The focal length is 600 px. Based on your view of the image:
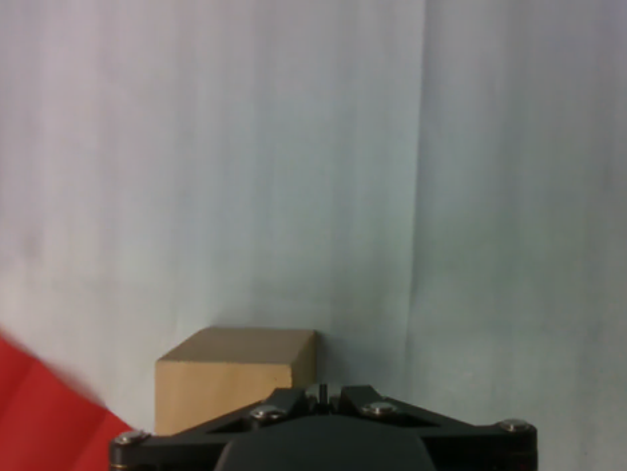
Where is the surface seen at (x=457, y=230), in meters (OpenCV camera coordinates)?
(0.070, -0.002, 0.290)

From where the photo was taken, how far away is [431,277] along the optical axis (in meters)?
0.29

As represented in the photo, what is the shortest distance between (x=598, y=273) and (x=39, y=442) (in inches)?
11.64

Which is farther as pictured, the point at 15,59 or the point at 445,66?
the point at 15,59

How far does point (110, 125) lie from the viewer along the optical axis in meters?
0.31

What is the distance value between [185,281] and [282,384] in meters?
0.10

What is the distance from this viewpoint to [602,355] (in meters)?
0.29

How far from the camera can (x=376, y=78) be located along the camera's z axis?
0.29 metres

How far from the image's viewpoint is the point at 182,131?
0.994ft

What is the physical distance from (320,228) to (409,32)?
0.337 feet

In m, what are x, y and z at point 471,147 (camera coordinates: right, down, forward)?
(0.075, -0.042, 0.286)

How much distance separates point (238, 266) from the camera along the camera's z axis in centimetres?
30.5

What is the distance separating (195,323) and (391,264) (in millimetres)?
104

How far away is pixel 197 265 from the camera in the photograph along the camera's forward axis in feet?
1.01

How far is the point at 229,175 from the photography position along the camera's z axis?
0.30 m

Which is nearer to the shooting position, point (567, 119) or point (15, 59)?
point (567, 119)

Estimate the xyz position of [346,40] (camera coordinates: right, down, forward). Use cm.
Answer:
(1.6, -9.4, 28.9)

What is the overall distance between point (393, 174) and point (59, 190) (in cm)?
17.0

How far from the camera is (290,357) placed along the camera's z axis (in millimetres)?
242

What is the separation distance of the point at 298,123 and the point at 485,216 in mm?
101
